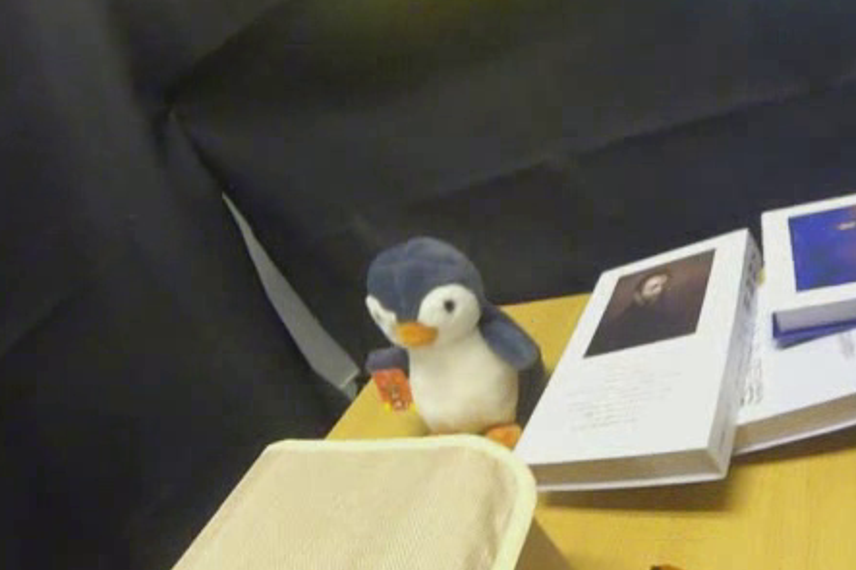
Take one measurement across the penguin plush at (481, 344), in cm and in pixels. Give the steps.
Real span: about 14.2 cm
Endpoints: (378, 325), (539, 355)
Span in pixels = sqrt((539 - 378)^2 + (355 - 325)^2) = 164 px
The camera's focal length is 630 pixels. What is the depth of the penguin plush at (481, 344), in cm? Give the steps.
Depth = focal length * real span / span in pixels = 630 * 14.2 / 164 = 54.5 cm
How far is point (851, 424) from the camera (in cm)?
37.9
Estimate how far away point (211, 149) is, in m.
1.02
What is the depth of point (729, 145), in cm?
64.2
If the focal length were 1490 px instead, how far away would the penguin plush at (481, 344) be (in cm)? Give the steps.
Depth = focal length * real span / span in pixels = 1490 * 14.2 / 164 = 129.0 cm
